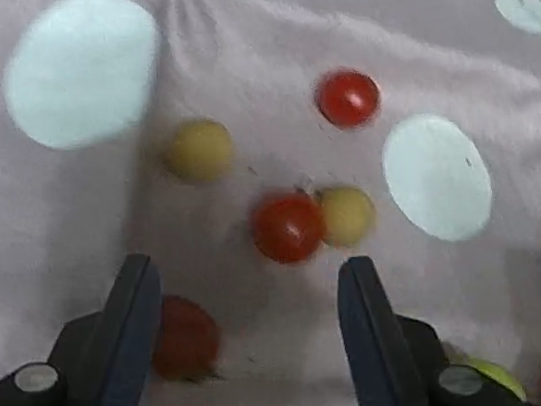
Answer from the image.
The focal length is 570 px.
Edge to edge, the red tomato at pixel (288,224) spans 0.03 m.
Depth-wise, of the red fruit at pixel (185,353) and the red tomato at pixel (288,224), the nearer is the red fruit.
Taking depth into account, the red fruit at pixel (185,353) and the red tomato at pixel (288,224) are 0.06 m apart.
